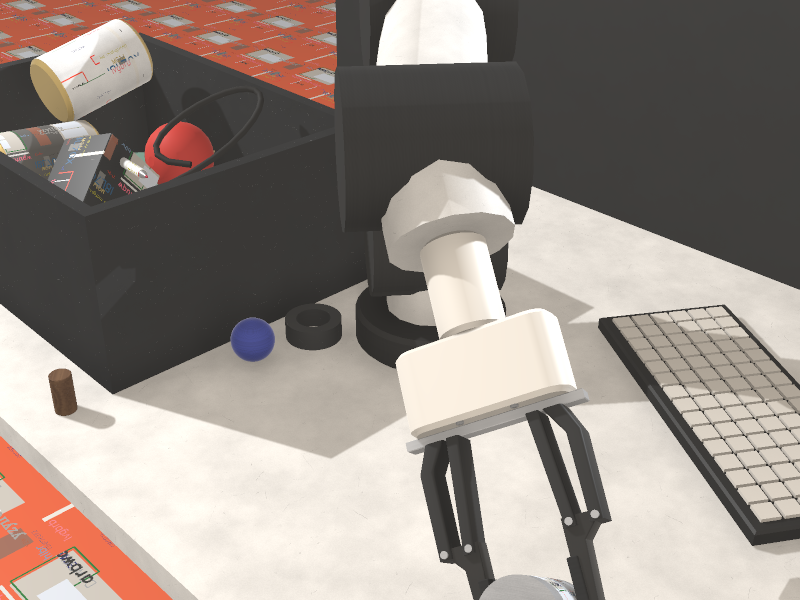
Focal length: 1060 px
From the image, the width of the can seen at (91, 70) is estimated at 7 centimetres.
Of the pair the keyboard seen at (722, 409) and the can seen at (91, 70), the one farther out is the can.
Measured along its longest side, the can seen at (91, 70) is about 12 centimetres.
